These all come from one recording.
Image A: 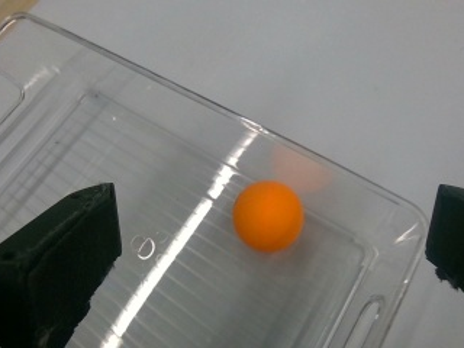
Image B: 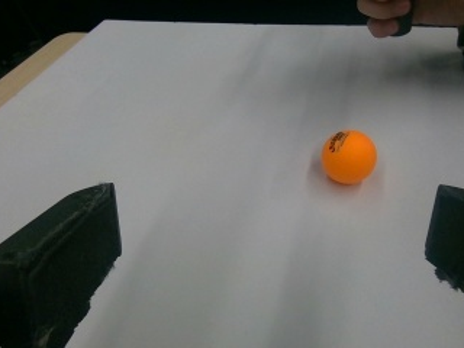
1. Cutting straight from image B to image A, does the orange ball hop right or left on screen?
Left.
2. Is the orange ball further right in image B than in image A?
Yes.
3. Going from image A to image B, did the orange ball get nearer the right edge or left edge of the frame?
Right edge.
